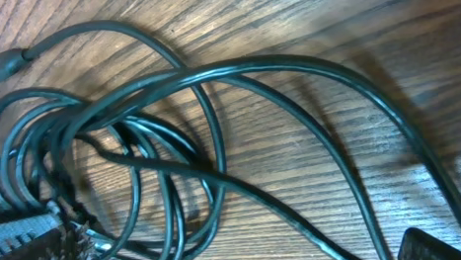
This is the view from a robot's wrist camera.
Tell me the sideways offset of the small black plug at (6, 62) relative to the end effector.
A) 0.130 m left B) 0.130 m right
Answer:
A
Up or down in the image to point at the small black plug at (6, 62)?
A) up B) down
Answer:
A
Where along the depth axis is the small black plug at (6, 62), counting from the camera?
A) 0.087 m B) 0.671 m C) 0.340 m D) 0.172 m
Answer:
D
